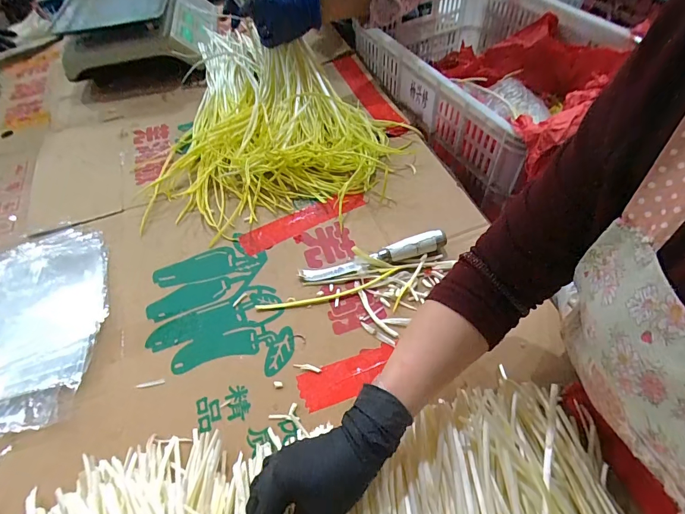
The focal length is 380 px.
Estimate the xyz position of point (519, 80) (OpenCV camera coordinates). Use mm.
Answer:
(429, -426, 908)

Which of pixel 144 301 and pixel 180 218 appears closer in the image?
pixel 144 301

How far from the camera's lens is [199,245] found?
0.574 meters

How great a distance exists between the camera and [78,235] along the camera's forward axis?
56.4cm

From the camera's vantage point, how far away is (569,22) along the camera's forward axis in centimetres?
83.6

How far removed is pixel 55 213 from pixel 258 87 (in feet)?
1.380

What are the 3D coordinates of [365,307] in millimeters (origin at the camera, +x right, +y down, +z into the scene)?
(30, 65, 484)

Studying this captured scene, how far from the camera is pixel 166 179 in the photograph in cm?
63.2

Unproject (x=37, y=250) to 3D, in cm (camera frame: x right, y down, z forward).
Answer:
(-44.6, -0.9, 54.8)

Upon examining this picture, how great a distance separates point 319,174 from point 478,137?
0.298 meters

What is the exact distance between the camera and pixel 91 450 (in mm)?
399

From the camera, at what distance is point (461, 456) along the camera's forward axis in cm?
35.6

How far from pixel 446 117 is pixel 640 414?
0.639 m

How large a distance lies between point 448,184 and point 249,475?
0.493m

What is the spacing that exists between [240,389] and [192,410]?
0.183ft

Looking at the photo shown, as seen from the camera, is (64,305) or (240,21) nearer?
(64,305)

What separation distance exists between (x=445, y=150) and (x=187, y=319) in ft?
1.933

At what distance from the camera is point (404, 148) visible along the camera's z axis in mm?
663

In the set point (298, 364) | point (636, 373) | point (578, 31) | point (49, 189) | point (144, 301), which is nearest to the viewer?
point (636, 373)

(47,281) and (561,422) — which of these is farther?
(47,281)

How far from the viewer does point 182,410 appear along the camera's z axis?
424mm

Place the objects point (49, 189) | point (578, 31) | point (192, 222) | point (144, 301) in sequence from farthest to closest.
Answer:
point (578, 31), point (49, 189), point (192, 222), point (144, 301)

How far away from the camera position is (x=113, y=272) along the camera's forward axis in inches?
21.39
